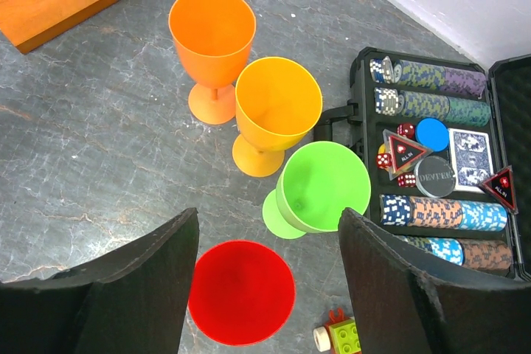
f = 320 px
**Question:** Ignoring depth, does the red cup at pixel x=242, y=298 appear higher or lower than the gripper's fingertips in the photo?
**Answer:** lower

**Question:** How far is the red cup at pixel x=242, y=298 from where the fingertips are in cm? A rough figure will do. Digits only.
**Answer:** 16

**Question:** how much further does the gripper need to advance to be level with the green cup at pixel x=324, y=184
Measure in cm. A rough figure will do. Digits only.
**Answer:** 13

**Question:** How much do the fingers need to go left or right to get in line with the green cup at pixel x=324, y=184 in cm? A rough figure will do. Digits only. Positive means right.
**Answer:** 6

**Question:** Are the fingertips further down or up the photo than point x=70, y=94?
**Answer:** down

